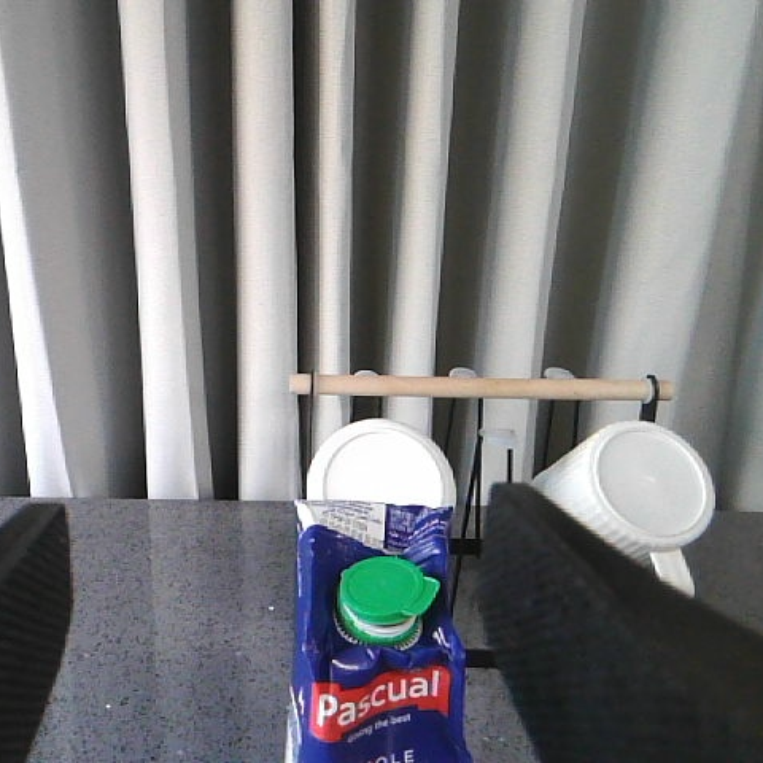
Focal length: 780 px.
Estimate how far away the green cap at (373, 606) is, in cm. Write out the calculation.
Physical span ~ 3.3 cm
Edges: (354, 634), (406, 560)
Span in pixels = sqrt((406 - 354)**2 + (634 - 560)**2) = 90 px
Distance = focal length * physical span / span in pixels = 780 * 3.3 / 90 = 28.6 cm
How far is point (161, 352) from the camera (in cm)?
66.1
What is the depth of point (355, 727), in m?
0.269
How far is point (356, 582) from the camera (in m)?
0.284
